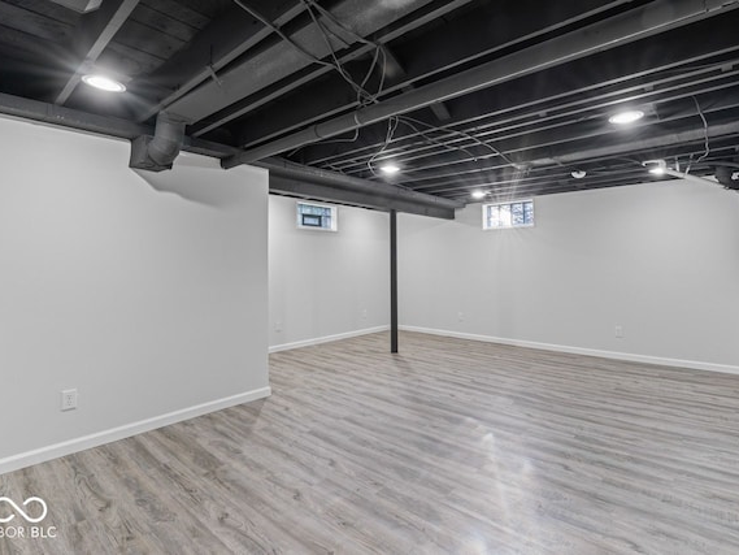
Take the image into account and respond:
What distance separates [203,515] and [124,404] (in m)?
1.44

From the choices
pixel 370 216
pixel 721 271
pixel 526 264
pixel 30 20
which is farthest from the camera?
pixel 370 216

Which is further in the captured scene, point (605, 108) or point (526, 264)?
point (526, 264)

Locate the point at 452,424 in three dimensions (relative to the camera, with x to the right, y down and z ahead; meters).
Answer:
(0.70, 1.23, 3.26)

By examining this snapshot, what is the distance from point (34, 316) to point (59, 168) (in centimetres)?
103

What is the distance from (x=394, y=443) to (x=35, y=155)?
10.5 feet

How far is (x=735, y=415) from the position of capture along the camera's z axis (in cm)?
332

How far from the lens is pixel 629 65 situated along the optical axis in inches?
85.0

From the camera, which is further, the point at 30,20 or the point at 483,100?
the point at 483,100

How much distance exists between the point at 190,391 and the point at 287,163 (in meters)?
2.34

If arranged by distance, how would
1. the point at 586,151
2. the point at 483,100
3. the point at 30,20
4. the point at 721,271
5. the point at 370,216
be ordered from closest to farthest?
the point at 30,20 < the point at 483,100 < the point at 586,151 < the point at 721,271 < the point at 370,216

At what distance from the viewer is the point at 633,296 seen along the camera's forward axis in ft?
17.3

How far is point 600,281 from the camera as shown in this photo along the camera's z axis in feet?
18.1

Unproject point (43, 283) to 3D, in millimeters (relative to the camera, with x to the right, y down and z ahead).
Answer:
(-2228, 44, 2715)

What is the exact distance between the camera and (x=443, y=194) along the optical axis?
6.22m

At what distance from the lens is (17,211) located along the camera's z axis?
2.62 metres

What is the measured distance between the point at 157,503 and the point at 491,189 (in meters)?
5.28

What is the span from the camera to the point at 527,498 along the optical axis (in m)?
2.20

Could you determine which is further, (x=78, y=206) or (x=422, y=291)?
(x=422, y=291)

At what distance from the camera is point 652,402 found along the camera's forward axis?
145 inches

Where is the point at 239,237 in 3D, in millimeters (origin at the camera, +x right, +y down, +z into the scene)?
(-1243, -387, 3770)

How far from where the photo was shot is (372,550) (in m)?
1.82

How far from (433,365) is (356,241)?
3064mm
